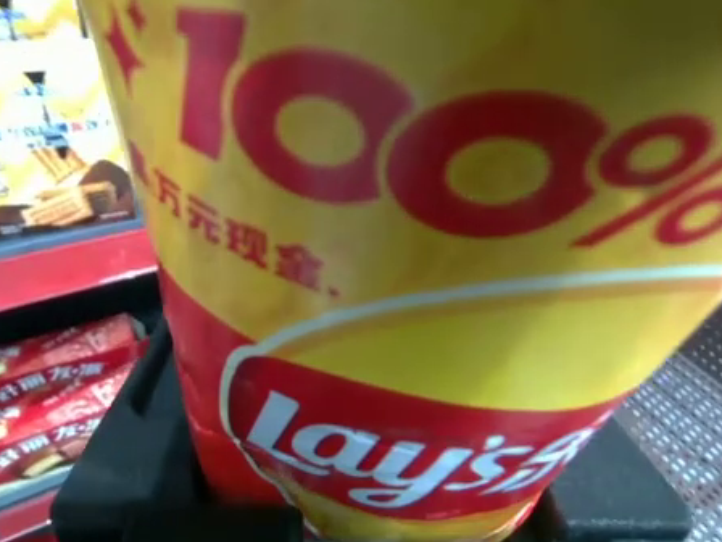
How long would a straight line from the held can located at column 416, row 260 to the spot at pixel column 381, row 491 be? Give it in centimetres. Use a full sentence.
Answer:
Going straight from the held can located at column 416, row 260 to the spot at pixel column 381, row 491 covers 3.5 cm.
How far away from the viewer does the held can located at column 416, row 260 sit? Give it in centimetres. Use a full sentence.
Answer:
In this image, the depth of the held can located at column 416, row 260 is roughly 4.4 cm.
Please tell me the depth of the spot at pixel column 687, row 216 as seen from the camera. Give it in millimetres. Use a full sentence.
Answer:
Relative to the camera, the spot at pixel column 687, row 216 sits at a depth of 43 mm.
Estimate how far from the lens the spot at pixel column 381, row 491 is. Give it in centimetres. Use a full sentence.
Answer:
The distance between the lens and the spot at pixel column 381, row 491 is 6.5 cm.
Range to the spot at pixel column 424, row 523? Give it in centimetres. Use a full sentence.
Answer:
The spot at pixel column 424, row 523 sits 7.1 cm from the camera.
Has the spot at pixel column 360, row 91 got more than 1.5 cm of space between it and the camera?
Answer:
Yes.
